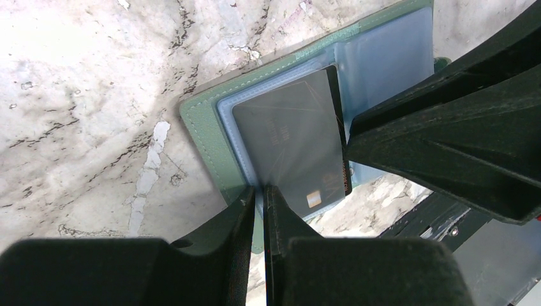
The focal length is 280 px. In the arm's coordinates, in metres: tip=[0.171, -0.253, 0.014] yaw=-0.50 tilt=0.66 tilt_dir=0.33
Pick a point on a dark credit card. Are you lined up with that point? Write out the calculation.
Dark credit card: at (289, 120)
Going straight down, the gripper lands at: (254, 185)
Offset right in the image: about 0.017 m
Offset up in the image: about 0.038 m
Image right, in the arm's axes = (cos(yaw), sin(yaw)) = (cos(-0.50), sin(-0.50)) = (0.878, -0.479)
Image up, in the arm's axes = (-sin(yaw), cos(yaw)) = (0.479, 0.878)
Move = offset right * image right + offset up * image up = 0.017 * (0.878, -0.479) + 0.038 * (0.479, 0.878) = (0.033, 0.025) m
Goal = tip + move = (0.171, -0.253) + (0.033, 0.025) = (0.204, -0.228) m
Distance to move = sqrt(0.033^2 + 0.025^2) = 0.041 m
Lined up (within 0.02 m)? 0.041 >= 0.02, so no
